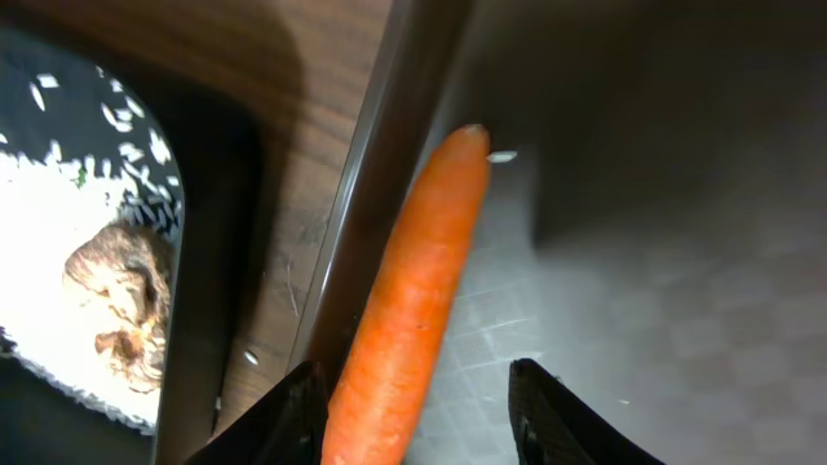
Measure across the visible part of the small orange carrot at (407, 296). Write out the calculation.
Physical size: about 2.1 cm
Opposite edges: (373, 285), (449, 311)
Size in the image = sqrt((449 - 373)^2 + (311 - 285)^2) = 80 px
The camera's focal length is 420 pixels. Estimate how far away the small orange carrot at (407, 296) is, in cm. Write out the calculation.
Distance from the camera = focal length * physical size / size in the image = 420 * 2.1 / 80 = 11.0 cm
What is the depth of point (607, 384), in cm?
12.2
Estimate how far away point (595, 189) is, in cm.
10.4
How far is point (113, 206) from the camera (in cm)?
14.5
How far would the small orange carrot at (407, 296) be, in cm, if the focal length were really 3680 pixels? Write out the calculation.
Distance from the camera = focal length * physical size / size in the image = 3680 * 2.1 / 80 = 96.6 cm
